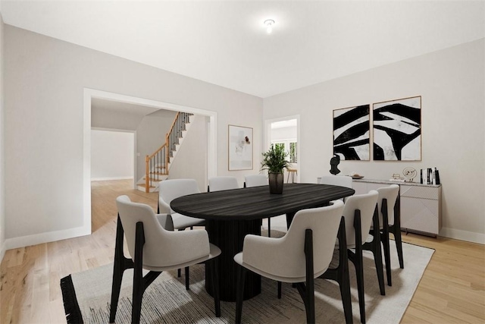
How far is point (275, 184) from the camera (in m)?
2.314
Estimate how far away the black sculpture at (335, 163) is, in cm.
420.7
